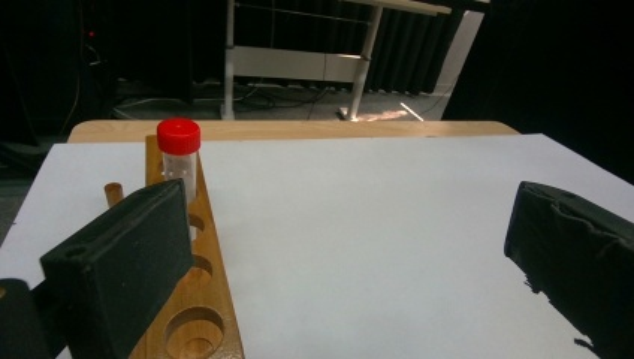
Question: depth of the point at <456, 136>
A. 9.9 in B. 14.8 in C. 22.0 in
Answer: C

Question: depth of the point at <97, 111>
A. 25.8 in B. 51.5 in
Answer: B

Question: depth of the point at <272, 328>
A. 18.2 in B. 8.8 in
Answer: B

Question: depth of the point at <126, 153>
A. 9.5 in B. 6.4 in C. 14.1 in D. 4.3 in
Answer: C

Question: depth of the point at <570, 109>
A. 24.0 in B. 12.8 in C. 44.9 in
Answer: C

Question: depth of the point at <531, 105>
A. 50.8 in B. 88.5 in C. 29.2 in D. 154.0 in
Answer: A

